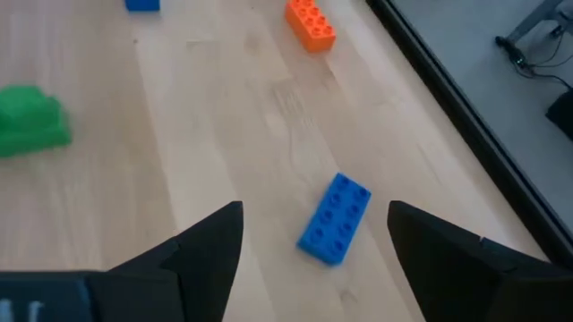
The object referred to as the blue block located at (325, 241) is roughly 64 millimetres long.
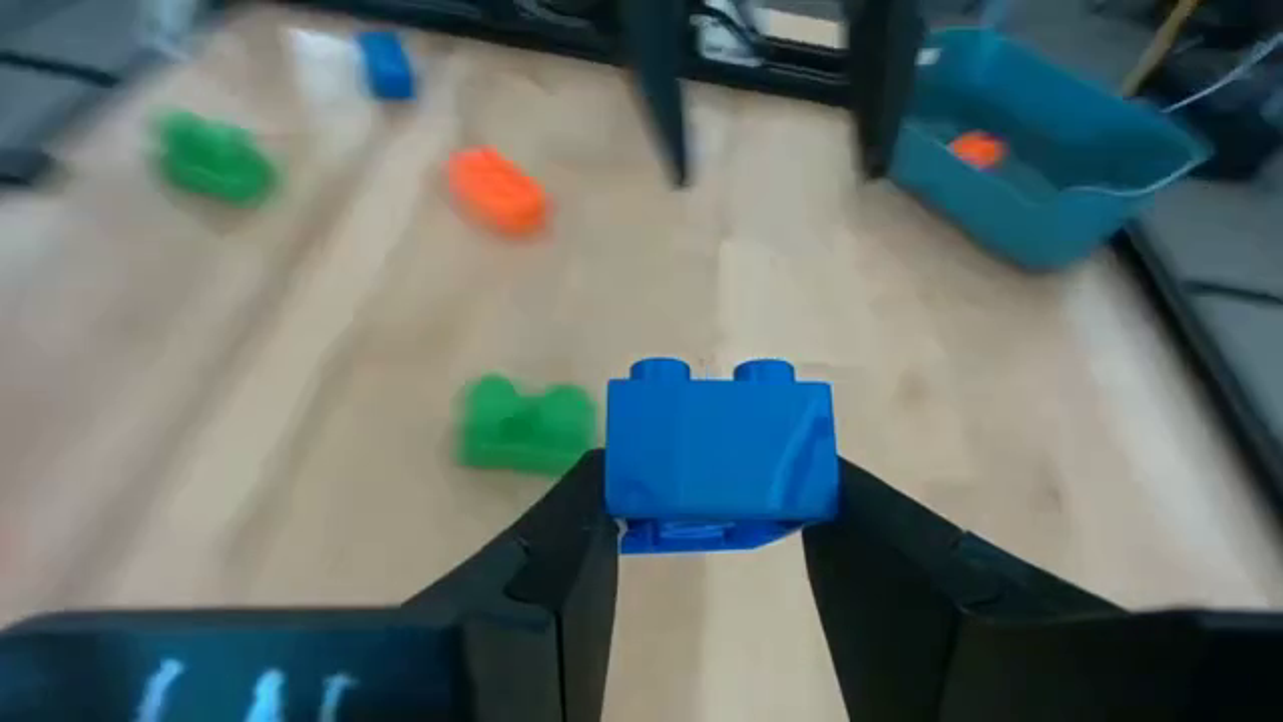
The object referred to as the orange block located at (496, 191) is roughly 71 millimetres long.
